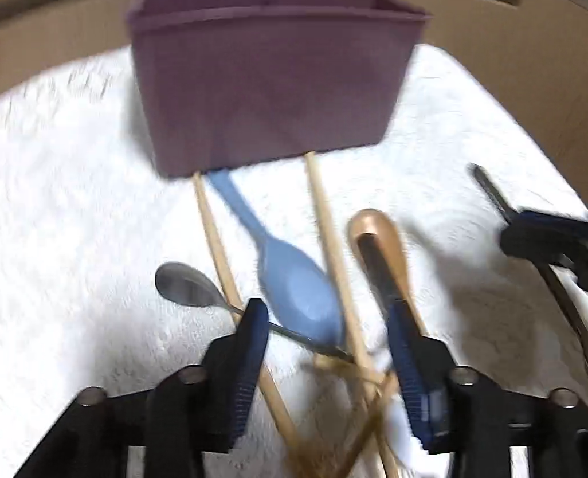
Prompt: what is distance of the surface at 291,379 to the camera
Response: About 16.2 centimeters from the camera.

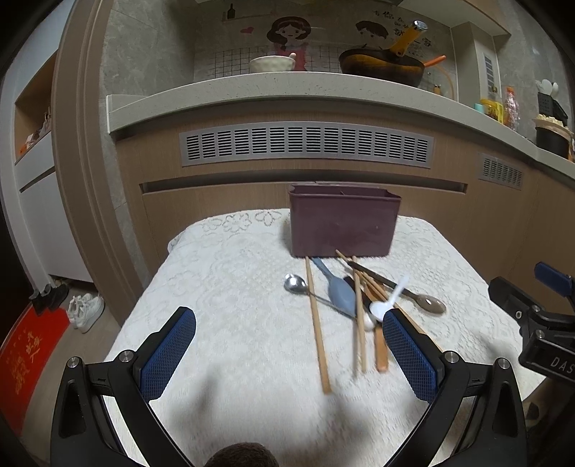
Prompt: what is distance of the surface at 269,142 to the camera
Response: About 42.0 centimeters from the camera.

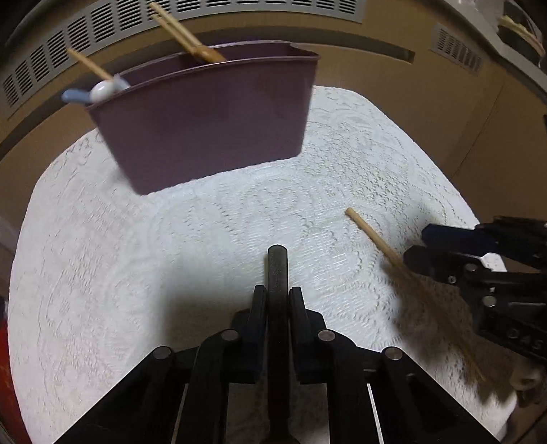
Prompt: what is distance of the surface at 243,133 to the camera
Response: About 17.3 centimeters from the camera.

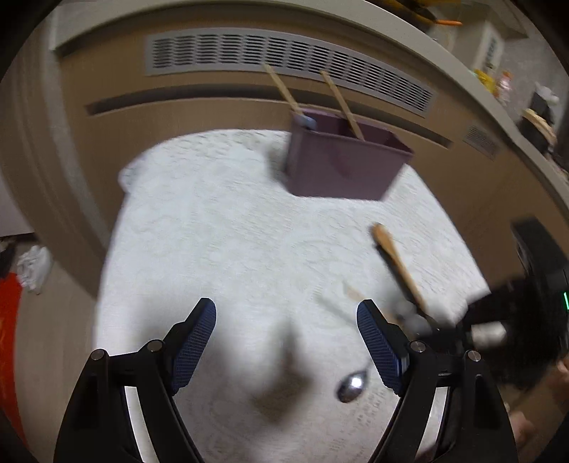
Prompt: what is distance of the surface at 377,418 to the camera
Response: About 14.3 centimeters from the camera.

